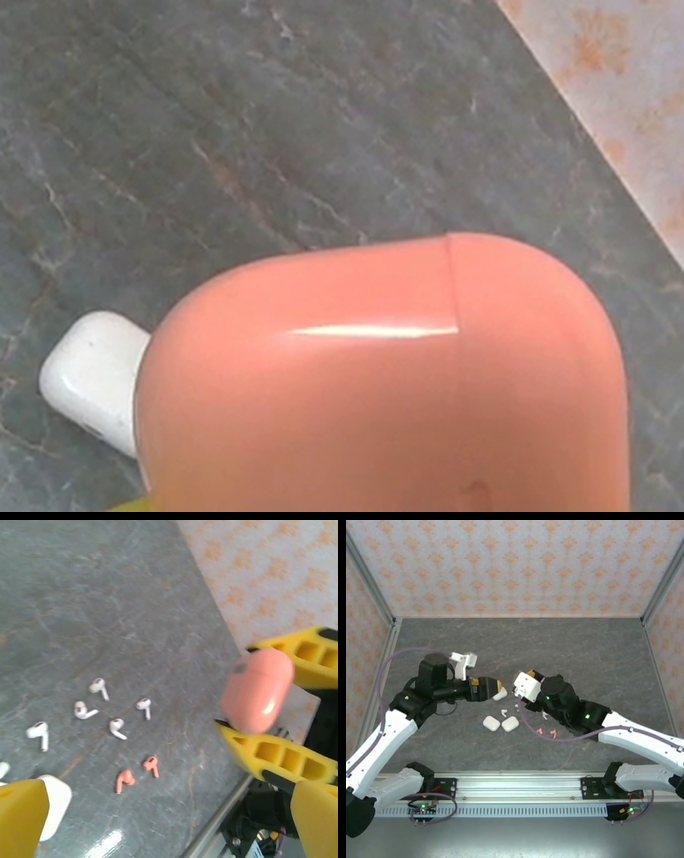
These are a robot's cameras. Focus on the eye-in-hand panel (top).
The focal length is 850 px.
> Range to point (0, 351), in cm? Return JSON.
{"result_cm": 33.7}
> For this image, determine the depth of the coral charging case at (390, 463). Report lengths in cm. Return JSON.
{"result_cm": 6.9}
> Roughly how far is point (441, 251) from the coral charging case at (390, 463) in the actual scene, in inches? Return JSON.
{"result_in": 0.7}
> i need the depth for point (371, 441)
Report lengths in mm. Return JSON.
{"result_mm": 69}
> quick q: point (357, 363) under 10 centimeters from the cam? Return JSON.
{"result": true}
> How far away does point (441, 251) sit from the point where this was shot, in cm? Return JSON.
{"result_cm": 7.4}
